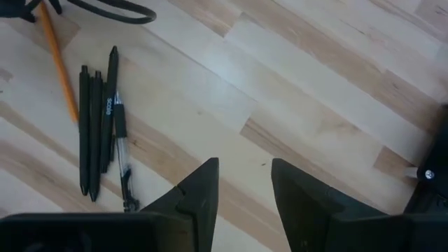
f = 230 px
Prompt: Which side of the fingers is the slim black pen @ (96, 88) on, and how far over (inches)? A rough figure will do.
Response: Left 6 inches.

Prompt: Which side of the fingers is the orange pencil @ (45, 19) on, and how far over (inches)? A rough figure will do.
Response: Left 9 inches.

Prompt: Wrist camera view: which way, up or down, to aim the gripper at the orange pencil @ (45, 19)?
Response: Up.

Prompt: What forward distance along the gripper's axis separates the fingertips from the slim black pen @ (96, 88) (inches)? A rough figure will do.
Response: 6 inches.

Prompt: Tell me the along-axis distance from the gripper's tips to the orange pencil @ (45, 19). Use inches. A rough figure will do.
Response: 8 inches.

